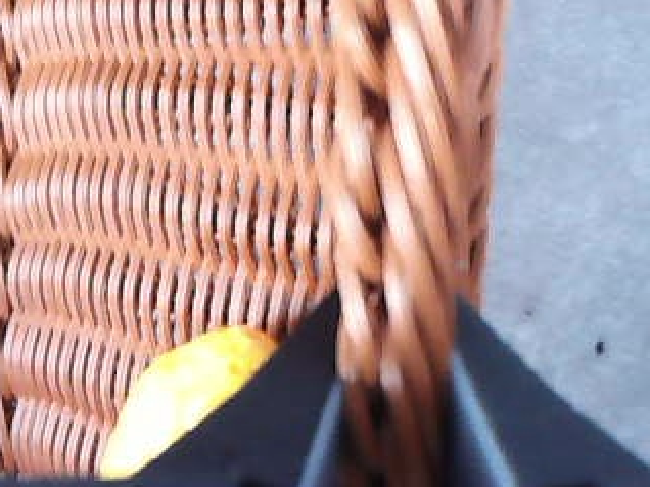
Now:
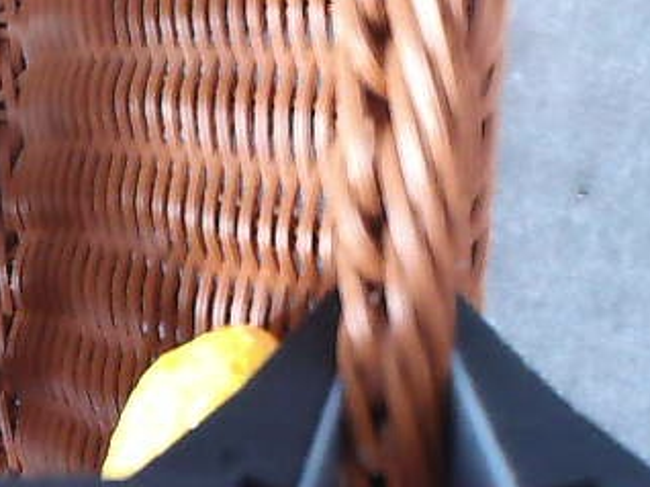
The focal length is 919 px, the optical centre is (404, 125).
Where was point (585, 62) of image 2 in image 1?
[543, 203]
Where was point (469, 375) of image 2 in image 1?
on the gripper
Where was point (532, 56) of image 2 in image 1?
[499, 191]
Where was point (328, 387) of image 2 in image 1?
on the gripper
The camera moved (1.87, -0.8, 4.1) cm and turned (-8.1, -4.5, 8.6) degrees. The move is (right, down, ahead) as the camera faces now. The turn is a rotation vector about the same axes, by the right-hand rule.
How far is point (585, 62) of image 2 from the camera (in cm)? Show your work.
Same point in image 1: (543, 203)
Lens distortion: small
With the camera's turn undone = (543, 203) rotated by (8.1, 4.5, -8.6) degrees = (618, 46)
Disparity in x = 618 - 585 = 33 px
Pixels from centre = 618 - 404 = 214 px
Depth = (focal length * move right - pixels from centre * move ahead) / disparity = (919 * 1.87 - 214 * 4.1) / 33 = (1718.53 - 877.4) / 33 = 841.13 / 33 = 25.5 cm
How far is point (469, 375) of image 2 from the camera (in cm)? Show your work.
Same point in image 1: it moves with the camera, so can't triangulate
Depth by eye: about 10.0 cm
